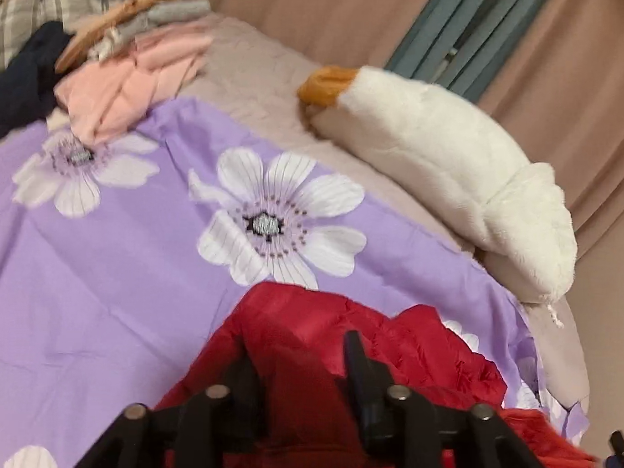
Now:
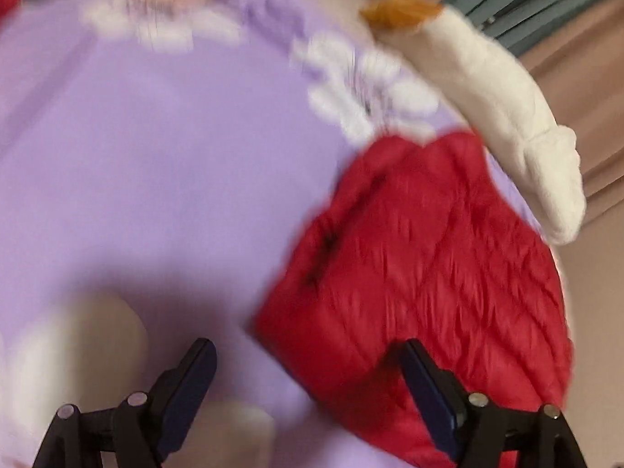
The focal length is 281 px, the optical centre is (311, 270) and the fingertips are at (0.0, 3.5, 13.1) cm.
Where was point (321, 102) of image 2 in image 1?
[209, 248]
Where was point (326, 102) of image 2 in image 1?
[215, 247]
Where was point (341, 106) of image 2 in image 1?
[231, 246]
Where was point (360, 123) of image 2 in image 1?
[249, 263]
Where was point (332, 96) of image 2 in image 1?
[223, 236]
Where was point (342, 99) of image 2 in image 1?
[232, 237]
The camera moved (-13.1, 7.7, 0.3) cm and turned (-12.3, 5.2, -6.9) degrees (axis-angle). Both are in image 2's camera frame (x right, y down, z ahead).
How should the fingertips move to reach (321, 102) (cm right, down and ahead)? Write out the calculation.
In image 1: (209, 248)
Lens distortion: noticeable, but triangulation still works here
Without the rotation = (209, 248) rotated by (12.3, -5.2, 6.9) degrees = (181, 168)
Shift in x = 181 - 321 = -140 px
Pixels from centre = 181 - 311 = -130 px
Depth = (focal length * move right - pixels from centre * move ahead) / shift = (281 * (-13.1) - (-130) * 0.3) / (-140) = (-3681.1 - (-39)) / (-140) = -3642.1 / (-140) = 26.0 cm
Right of the camera: about 1.1 cm
Down from the camera: about -17.8 cm
From the fingertips = (right, down, depth) - fingertips = (1.1, -17.8, 26.0) - (0.0, 3.5, 13.1) = (1.1, -21.3, 12.9) cm
Is that point where the fingertips would close? no
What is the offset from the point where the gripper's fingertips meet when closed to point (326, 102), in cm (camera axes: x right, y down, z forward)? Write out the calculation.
In image 1: (215, 247)
Lens distortion: noticeable, but triangulation still works here
Without the rotation = (215, 247) rotated by (12.3, -5.2, 6.9) degrees = (188, 168)
Shift in x = 188 - 326 = -138 px
Pixels from centre = 188 - 311 = -123 px
Depth = (focal length * move right - pixels from centre * move ahead) / shift = (281 * (-13.1) - (-123) * 0.3) / (-138) = (-3681.1 - (-36.9)) / (-138) = -3644.2 / (-138) = 26.4 cm
Right of the camera: about 1.6 cm
Down from the camera: about -18.0 cm
From the fingertips = (right, down, depth) - fingertips = (1.6, -18.0, 26.4) - (0.0, 3.5, 13.1) = (1.6, -21.5, 13.3) cm
Is that point where the fingertips would close? no
